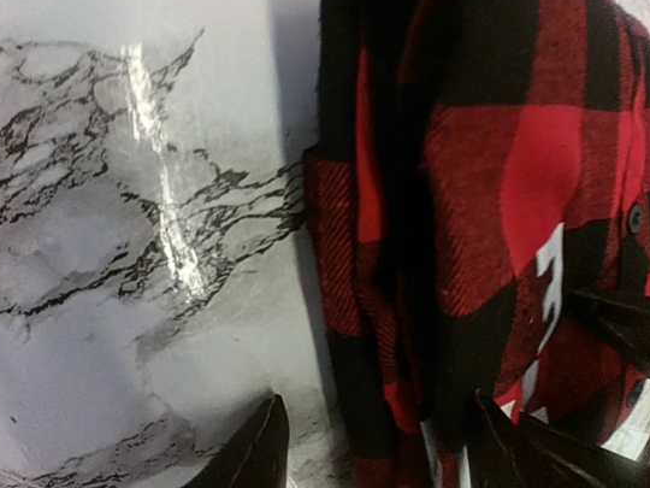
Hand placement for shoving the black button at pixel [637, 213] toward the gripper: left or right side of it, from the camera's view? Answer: right
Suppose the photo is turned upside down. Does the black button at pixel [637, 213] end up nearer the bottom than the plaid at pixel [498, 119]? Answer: no
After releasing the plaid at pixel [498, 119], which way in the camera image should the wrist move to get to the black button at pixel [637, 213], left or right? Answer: right
